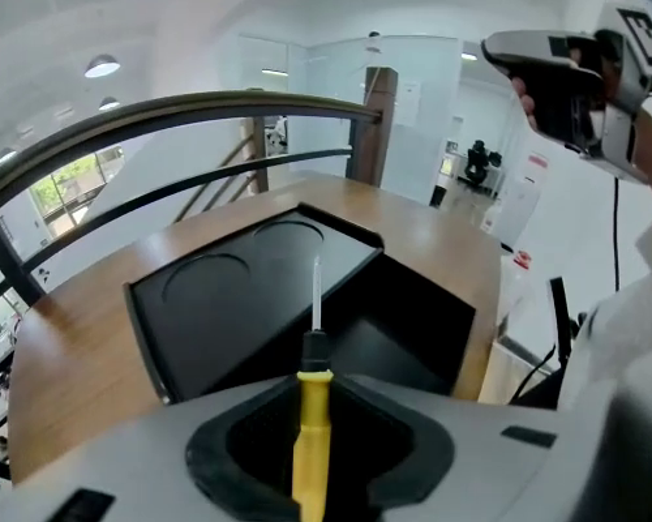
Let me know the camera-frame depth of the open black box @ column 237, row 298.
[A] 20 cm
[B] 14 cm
[B]
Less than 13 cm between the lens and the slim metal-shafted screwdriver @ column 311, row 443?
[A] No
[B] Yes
[B]
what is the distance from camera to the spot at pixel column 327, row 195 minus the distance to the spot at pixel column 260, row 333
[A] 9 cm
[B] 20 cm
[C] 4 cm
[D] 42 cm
[D]
